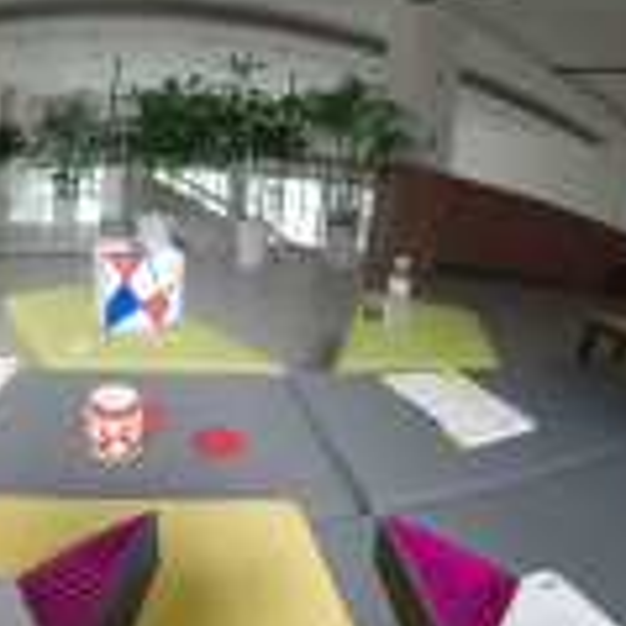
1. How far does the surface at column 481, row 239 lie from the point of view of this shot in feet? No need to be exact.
18 feet
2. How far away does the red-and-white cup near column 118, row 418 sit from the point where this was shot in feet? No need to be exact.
2 feet
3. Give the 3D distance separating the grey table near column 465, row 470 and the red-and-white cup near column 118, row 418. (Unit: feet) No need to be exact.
2 feet
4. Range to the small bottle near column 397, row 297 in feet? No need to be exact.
5 feet
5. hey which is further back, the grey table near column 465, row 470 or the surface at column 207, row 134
the surface at column 207, row 134
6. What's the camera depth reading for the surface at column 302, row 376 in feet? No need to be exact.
3 feet
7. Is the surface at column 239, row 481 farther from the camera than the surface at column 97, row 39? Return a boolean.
false
